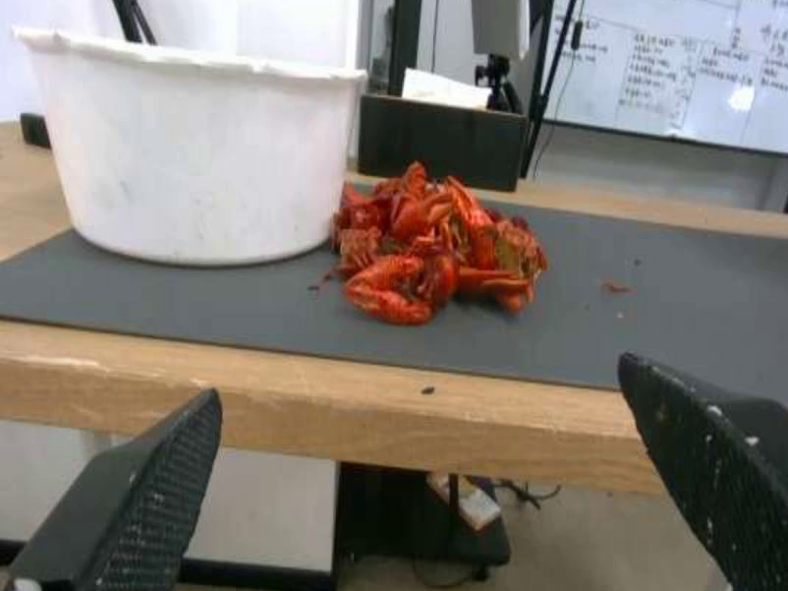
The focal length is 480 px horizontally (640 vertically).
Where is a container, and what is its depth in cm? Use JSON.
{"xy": [201, 157], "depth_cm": 26.1}
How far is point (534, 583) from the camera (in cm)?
120.2
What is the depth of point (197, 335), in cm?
21.9
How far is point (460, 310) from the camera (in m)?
0.275
